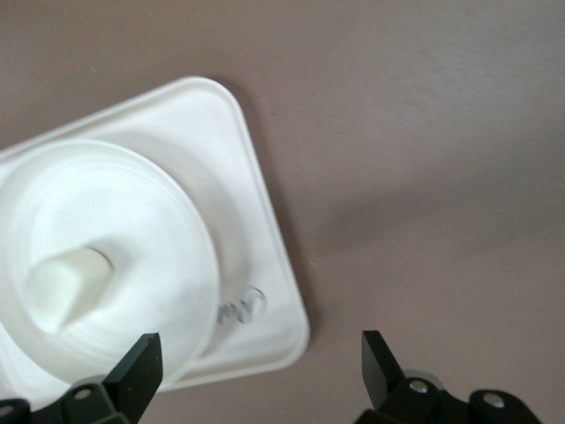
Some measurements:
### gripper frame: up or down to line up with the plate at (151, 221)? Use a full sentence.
To aim directly at the plate at (151, 221), the end effector must shift, in its own frame, up.

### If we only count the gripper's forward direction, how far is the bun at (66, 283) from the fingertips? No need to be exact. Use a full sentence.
The remaining forward travel before the fingers are even with the bun at (66, 283) is 8 cm.

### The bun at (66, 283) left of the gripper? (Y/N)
Y.

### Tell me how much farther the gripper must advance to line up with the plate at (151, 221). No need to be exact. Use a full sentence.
The along-axis distance from the fingertips to the plate at (151, 221) works out to 10 cm.

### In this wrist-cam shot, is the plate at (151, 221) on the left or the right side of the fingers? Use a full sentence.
Measured against the claw, the plate at (151, 221) lies left.

